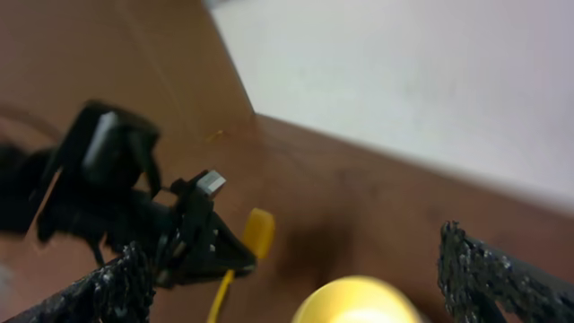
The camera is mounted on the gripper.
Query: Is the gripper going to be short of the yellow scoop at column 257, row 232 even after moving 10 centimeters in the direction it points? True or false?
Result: True
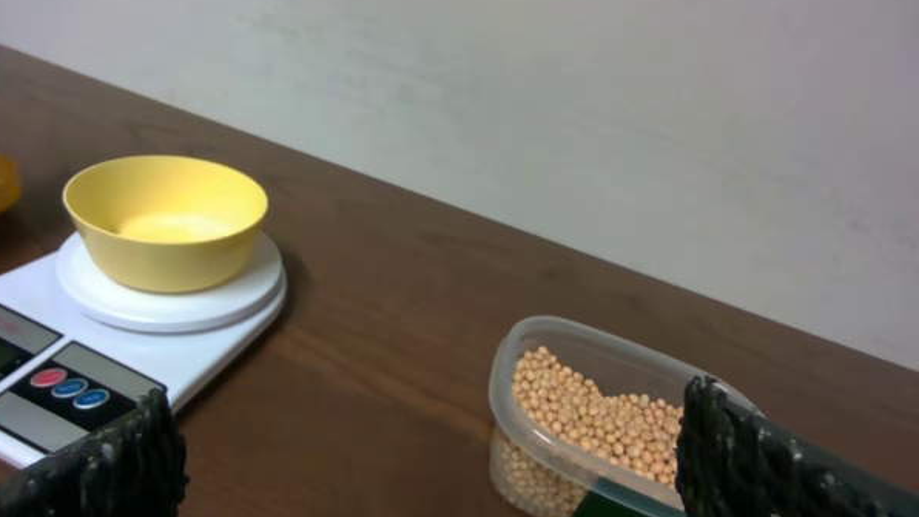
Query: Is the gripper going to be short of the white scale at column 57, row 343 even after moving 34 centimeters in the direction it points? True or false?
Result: False
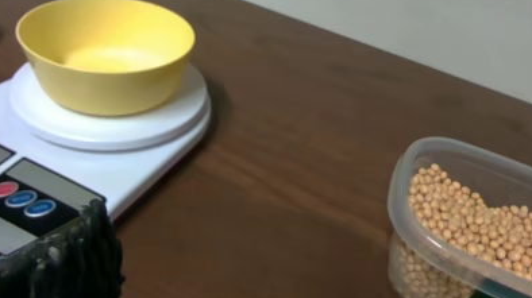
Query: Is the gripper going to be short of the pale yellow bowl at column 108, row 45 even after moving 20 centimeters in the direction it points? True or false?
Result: True
